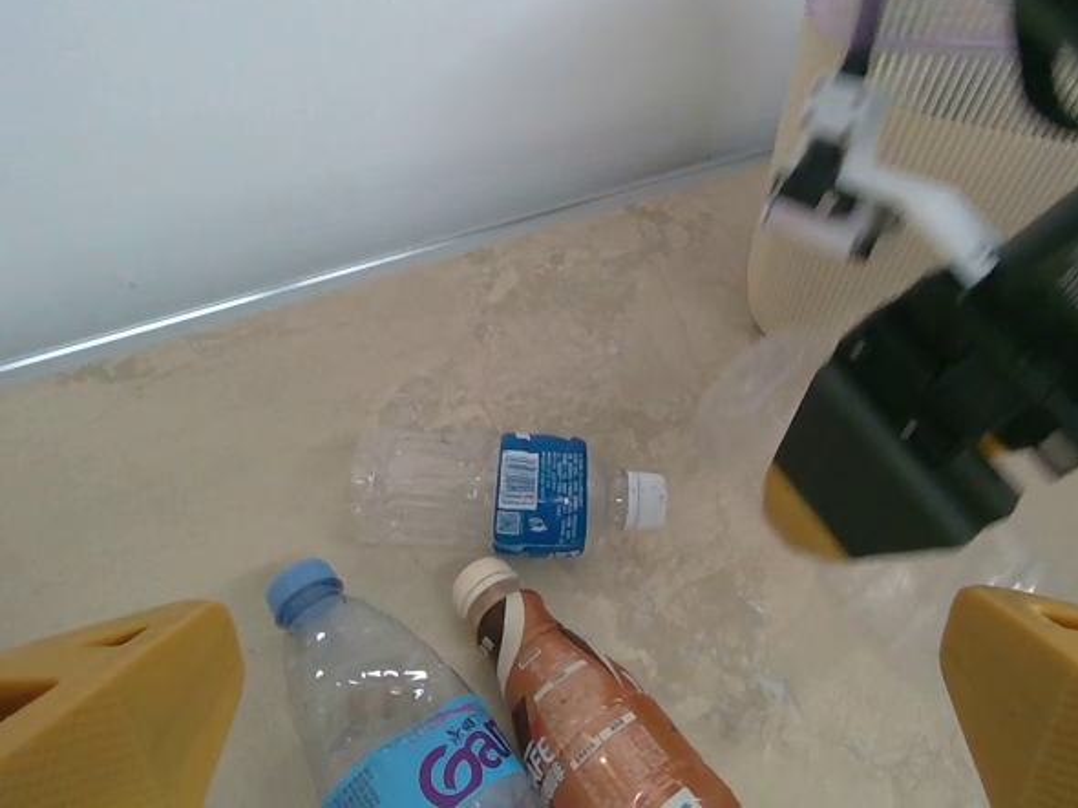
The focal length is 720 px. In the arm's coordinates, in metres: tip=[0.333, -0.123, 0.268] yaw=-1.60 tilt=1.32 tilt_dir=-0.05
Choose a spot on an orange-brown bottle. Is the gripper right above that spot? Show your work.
Orange-brown bottle: pixel (585, 726)
Spot straight below the gripper: below the picture
Error right in the picture ≈ 0.020 m
Error up in the picture ≈ 0.068 m
Picture right, in the arm's axes = (cos(yaw), sin(yaw)) = (cos(-1.60), sin(-1.60)) = (-0.029, -1.000)
Picture up, in the arm's axes = (-sin(yaw), cos(yaw)) = (1.000, -0.029)
Move = error right · picture right + error up · picture up = 0.020 · (-0.029, -1.000) + 0.068 · (1.000, -0.029) = (0.067, -0.022) m
Target = tip + move = (0.333, -0.123) + (0.067, -0.022) = (0.400, -0.145) m
Distance to move = √(0.067² + (-0.022)²) = 0.071 m
Lined up (within 0.02 m)? 0.071 ≥ 0.02, so no
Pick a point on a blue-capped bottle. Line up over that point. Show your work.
Blue-capped bottle: pixel (375, 717)
Spot straight below the gripper: below the picture
Error right in the picture ≈ -0.063 m
Error up in the picture ≈ 0.071 m
Picture right, in the arm's axes = (cos(yaw), sin(yaw)) = (cos(-1.60), sin(-1.60)) = (-0.029, -1.000)
Picture up, in the arm's axes = (-sin(yaw), cos(yaw)) = (1.000, -0.029)
Move = error right · picture right + error up · picture up = -0.063 · (-0.029, -1.000) + 0.071 · (1.000, -0.029) = (0.073, 0.061) m
Target = tip + move = (0.333, -0.123) + (0.073, 0.061) = (0.406, -0.062) m
Distance to move = √(0.073² + 0.061²) = 0.095 m
Lined up already (within 0.02 m)? 0.095 ≥ 0.02, so no
